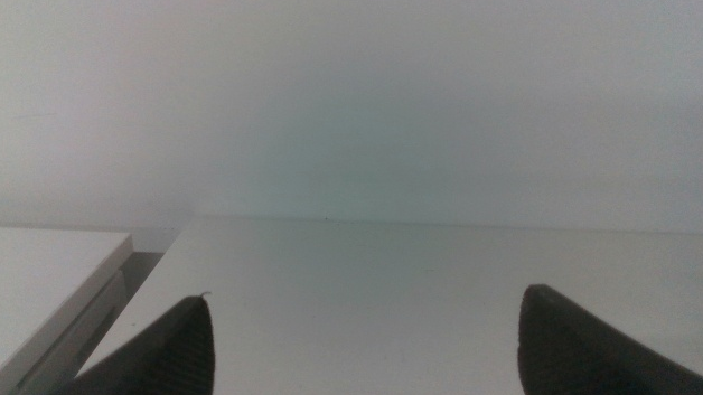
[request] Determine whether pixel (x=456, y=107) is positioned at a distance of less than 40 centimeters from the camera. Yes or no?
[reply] no
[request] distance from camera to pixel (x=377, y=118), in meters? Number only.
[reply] 0.600
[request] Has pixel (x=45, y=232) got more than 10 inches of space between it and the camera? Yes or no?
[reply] yes
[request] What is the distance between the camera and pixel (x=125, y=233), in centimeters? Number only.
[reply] 67.6
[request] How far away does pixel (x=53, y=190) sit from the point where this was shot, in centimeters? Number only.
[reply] 65.5
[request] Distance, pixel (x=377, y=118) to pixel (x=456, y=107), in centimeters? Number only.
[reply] 9.2
